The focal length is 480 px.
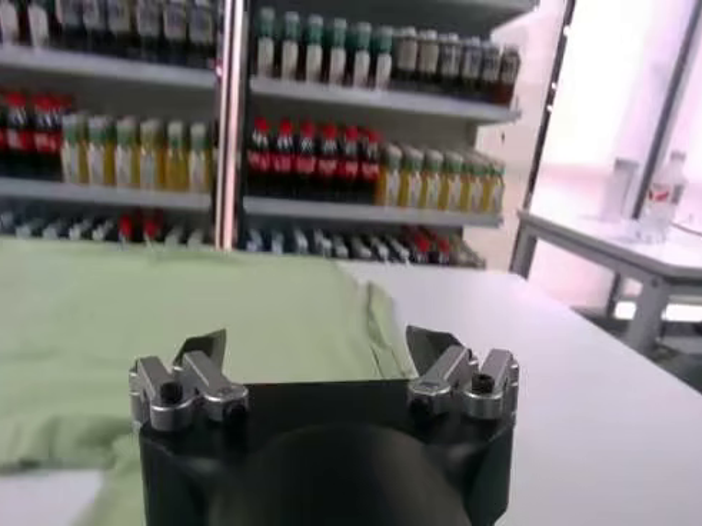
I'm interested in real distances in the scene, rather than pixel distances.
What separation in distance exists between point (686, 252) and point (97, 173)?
156.8 cm

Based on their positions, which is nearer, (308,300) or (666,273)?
(308,300)

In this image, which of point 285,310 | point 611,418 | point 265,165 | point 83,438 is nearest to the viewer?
point 83,438

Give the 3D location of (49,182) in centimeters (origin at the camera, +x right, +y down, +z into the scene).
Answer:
(-87.9, -23.5, 133.3)

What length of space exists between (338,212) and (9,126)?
984mm

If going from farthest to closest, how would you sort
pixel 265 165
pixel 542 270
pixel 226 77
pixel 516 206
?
pixel 542 270 → pixel 516 206 → pixel 265 165 → pixel 226 77

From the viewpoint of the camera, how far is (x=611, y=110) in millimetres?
2291

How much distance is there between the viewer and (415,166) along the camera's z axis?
1.56m

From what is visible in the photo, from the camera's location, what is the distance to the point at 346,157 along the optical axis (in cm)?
151.9

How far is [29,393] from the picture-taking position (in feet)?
1.07

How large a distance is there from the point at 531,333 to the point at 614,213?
3.751ft

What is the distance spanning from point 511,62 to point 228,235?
41.65 inches

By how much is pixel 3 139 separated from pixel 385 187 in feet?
3.73

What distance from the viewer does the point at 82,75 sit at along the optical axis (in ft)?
5.05

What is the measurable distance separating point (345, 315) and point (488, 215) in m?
1.22

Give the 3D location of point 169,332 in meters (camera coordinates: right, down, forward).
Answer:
(-0.173, 0.066, 0.441)

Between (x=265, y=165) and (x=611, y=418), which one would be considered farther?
(x=265, y=165)

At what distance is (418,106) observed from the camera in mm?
1513

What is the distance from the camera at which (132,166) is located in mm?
1390

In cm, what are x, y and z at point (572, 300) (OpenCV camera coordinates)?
(119.0, 20.5, 260.4)

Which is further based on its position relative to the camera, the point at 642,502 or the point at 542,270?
the point at 542,270

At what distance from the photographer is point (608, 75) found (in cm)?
223.4

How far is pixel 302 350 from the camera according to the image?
443mm
